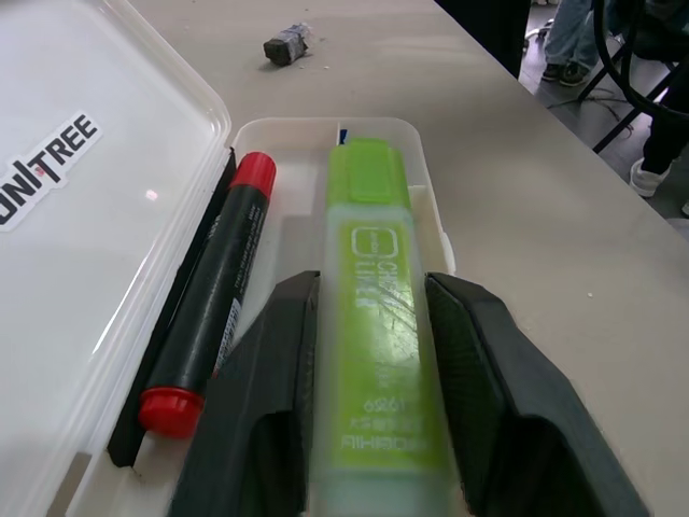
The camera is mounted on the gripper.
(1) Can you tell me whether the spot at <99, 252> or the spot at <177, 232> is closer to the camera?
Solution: The spot at <99, 252>, I think.
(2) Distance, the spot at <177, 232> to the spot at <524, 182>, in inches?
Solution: They're about 6.5 in apart.
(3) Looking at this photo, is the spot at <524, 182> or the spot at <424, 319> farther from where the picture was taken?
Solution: I'd go with the spot at <524, 182>.
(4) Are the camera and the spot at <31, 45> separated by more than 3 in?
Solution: Yes.
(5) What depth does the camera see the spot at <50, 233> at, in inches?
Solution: That's 4.2 in.
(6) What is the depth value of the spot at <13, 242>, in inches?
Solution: It's 3.8 in away.
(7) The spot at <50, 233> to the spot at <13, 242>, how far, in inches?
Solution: Roughly 0.4 in in a straight line.
